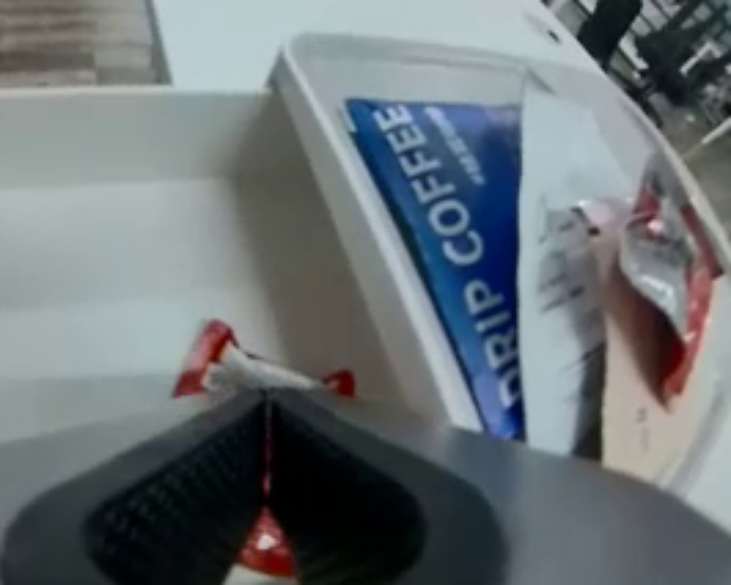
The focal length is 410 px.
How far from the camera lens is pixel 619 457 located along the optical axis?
0.118 m

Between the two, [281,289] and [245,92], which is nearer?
[245,92]

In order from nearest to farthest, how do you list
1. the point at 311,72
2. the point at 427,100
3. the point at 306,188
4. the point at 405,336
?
the point at 405,336 < the point at 311,72 < the point at 427,100 < the point at 306,188

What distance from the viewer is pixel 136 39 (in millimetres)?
1016

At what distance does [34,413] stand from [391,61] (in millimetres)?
171

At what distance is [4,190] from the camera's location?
0.110 m

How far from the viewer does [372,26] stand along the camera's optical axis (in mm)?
292

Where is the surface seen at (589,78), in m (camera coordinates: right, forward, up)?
(0.146, 0.230, 0.124)

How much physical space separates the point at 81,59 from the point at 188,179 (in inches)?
48.75

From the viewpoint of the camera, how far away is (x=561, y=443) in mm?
109

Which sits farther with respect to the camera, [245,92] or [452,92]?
[452,92]

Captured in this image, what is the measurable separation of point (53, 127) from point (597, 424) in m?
0.182

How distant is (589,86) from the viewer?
221mm

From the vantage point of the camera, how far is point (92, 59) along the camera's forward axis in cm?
91.8

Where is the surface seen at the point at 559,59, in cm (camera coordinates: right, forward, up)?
(25.5, 45.5, 27.3)

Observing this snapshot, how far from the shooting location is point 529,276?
103 mm

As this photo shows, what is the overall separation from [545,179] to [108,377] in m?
0.139

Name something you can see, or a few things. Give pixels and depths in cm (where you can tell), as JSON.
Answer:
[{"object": "grey tray", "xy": [311, 122], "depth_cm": 10.6}, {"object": "small red packet", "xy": [259, 374]}, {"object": "blue drip coffee packet", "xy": [454, 212], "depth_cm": 11.0}]
